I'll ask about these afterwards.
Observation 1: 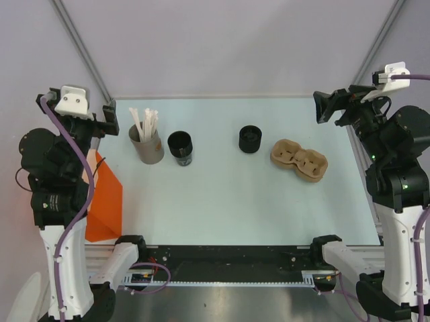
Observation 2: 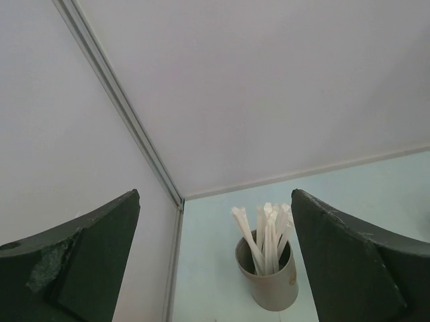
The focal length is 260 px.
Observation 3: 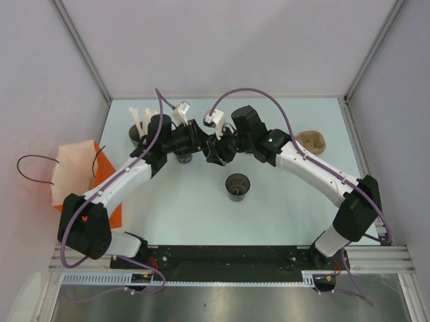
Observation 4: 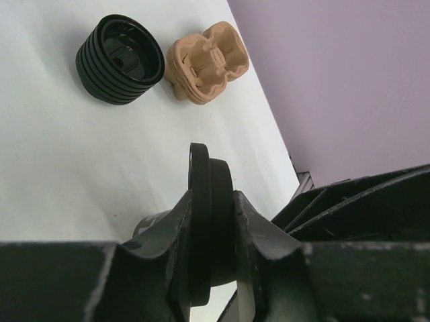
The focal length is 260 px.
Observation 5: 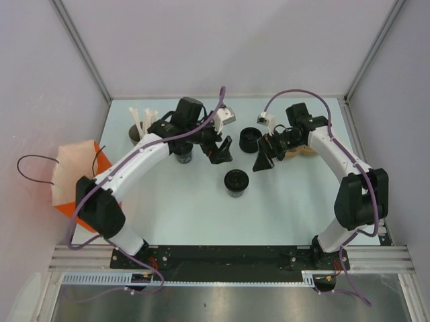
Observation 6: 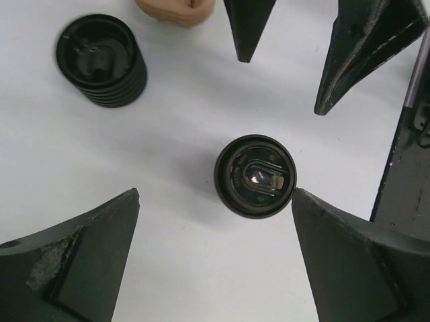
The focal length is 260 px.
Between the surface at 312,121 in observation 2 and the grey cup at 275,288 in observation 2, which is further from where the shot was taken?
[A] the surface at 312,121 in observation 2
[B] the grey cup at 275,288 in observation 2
A
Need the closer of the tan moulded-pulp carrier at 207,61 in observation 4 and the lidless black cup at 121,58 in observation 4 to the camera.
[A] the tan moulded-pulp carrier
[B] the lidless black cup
B
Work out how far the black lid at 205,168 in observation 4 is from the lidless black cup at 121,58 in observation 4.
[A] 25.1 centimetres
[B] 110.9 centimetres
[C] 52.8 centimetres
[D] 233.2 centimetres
A
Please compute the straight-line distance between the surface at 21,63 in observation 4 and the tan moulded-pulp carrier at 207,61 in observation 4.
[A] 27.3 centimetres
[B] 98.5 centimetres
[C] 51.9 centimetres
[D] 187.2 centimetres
A
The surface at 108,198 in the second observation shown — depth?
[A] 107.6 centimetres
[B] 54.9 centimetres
B
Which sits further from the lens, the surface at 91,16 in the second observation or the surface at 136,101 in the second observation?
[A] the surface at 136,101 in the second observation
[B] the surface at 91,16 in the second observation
A
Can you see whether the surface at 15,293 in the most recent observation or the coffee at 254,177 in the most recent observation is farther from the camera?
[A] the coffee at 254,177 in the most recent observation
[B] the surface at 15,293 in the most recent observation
A
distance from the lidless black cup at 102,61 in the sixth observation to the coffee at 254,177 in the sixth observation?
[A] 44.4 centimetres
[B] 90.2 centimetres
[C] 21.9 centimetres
C
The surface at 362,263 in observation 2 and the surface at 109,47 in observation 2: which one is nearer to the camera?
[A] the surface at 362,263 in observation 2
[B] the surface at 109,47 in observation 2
A
